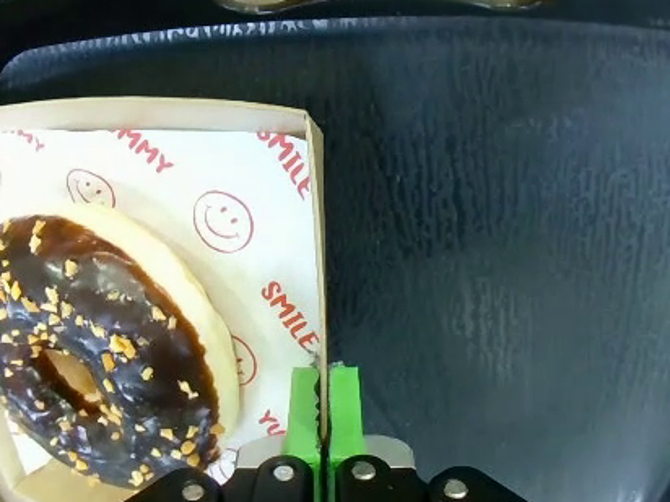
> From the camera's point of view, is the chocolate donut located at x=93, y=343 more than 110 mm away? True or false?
true
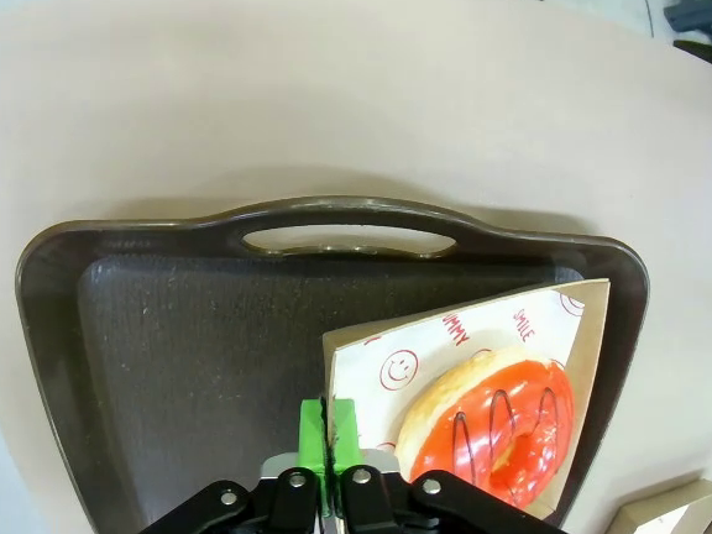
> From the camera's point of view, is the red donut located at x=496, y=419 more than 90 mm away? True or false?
true
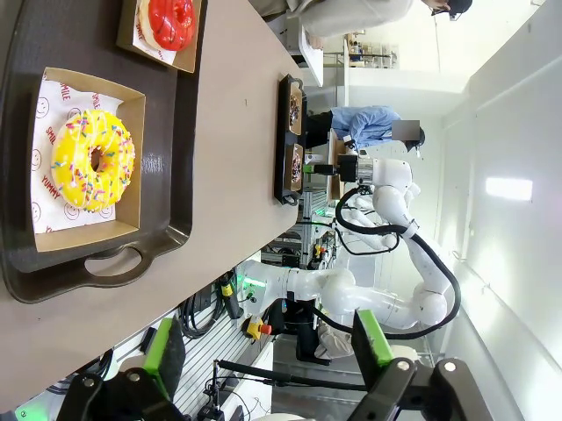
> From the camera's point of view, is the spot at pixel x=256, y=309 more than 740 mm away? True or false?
true
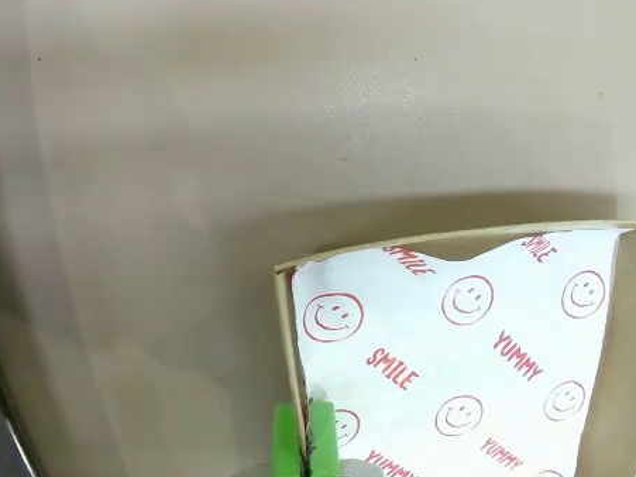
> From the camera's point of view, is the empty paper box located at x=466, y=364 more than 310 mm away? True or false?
false
